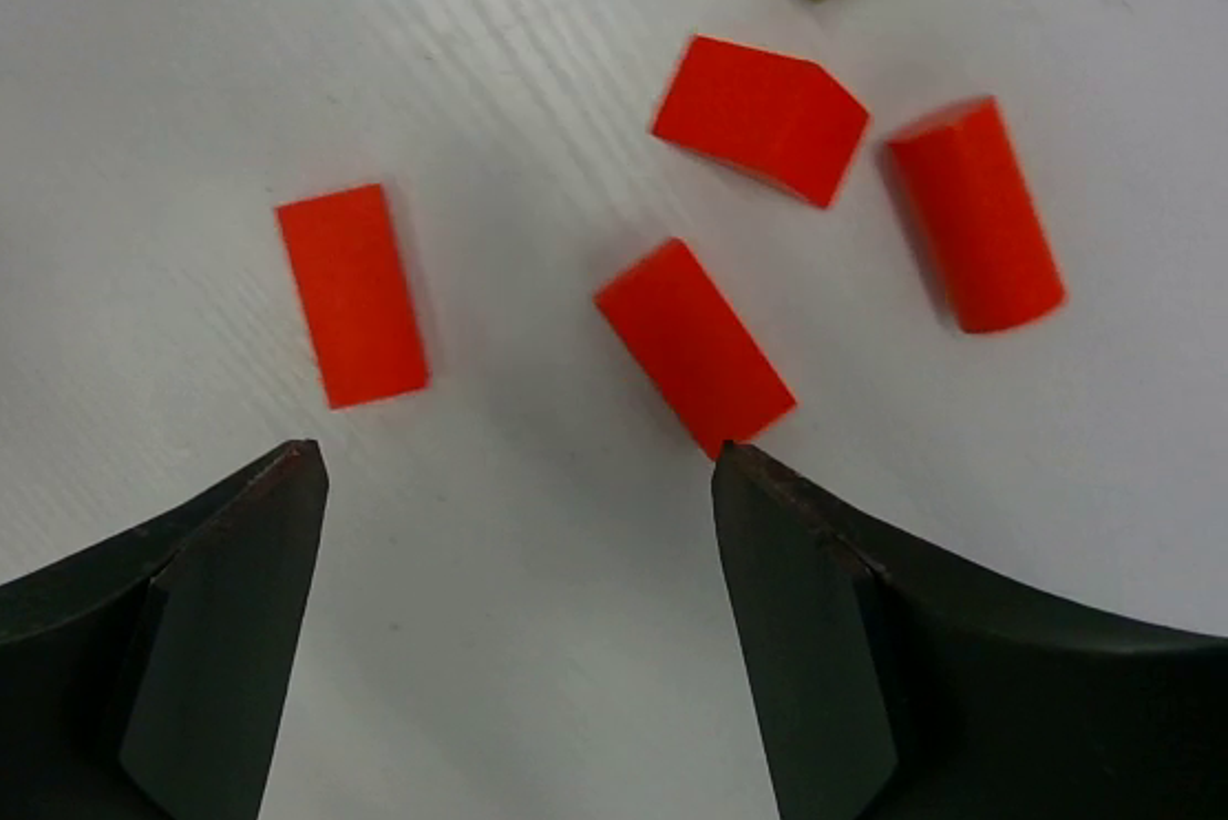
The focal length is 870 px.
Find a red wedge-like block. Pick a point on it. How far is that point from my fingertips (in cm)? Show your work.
Where the fingertips would meet: pixel (513, 461), depth ≈ 14.9 cm
Red wedge-like block: pixel (763, 118), depth ≈ 19.1 cm
Forward = object depth − fingertip depth = 19.1 − 14.9 = 4.2 cm
Right of the fingertips ≈ 5.5 cm
Down from the fingertips ≈ -6.9 cm
Distance = √(forward² + right² + down²) = √(4.2² + 5.5² + (-6.9)²) = 9.8 cm
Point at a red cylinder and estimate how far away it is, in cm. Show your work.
Location: (975, 211)
Edges: (932, 116), (1013, 328)
Span in pixels = √((1013 − 932)² + (328 − 116)²) = 227 px
Real span ≈ 5.1 cm
Depth = focal length × real span / span in pixels = 870 × 5.1 / 227 = 19.5 cm
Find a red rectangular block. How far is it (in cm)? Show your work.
Location: (350, 297)
Edges: (328, 195), (382, 398)
Span in pixels = √((382 − 328)² + (398 − 195)²) = 210 px
Real span ≈ 4.9 cm
Depth = focal length × real span / span in pixels = 870 × 4.9 / 210 = 20.3 cm
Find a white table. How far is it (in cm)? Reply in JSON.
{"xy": [82, 12], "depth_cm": 20.0}
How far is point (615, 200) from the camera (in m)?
0.210
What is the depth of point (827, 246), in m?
0.212
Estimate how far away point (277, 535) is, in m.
0.123
